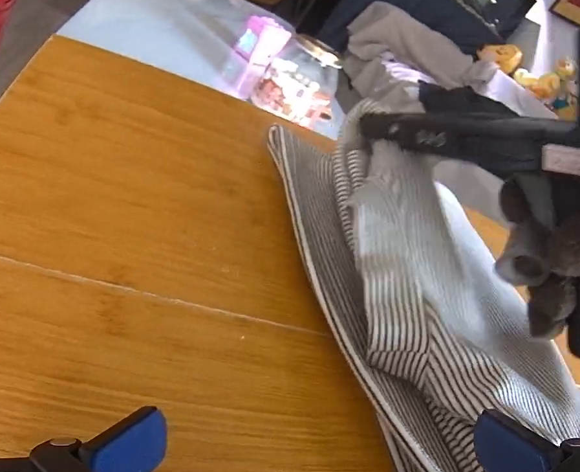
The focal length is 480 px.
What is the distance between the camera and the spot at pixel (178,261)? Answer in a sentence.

Seen from the camera, the spot at pixel (178,261) lies at a depth of 22.8 cm.

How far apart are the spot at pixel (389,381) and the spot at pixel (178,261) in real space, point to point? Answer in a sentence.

The spot at pixel (389,381) and the spot at pixel (178,261) sit about 11.4 cm from each other.

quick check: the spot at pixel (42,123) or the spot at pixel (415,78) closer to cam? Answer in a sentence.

Comparing how far the spot at pixel (42,123) and the spot at pixel (415,78) are from the camera, the nearer is the spot at pixel (42,123).

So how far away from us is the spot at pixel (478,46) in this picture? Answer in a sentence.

The spot at pixel (478,46) appears at a camera distance of 244.9 cm.

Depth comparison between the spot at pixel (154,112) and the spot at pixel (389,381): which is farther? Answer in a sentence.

Given the spot at pixel (154,112) and the spot at pixel (389,381), the farther one from the lens is the spot at pixel (154,112).

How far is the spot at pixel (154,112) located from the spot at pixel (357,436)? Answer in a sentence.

The Euclidean distance from the spot at pixel (154,112) to the spot at pixel (357,436) measures 25.2 cm.

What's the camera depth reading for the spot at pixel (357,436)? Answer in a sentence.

The estimated depth of the spot at pixel (357,436) from the camera is 20.1 cm.

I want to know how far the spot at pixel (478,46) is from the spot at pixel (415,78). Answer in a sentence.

As the crow flies, the spot at pixel (478,46) to the spot at pixel (415,78) is 88.9 cm.

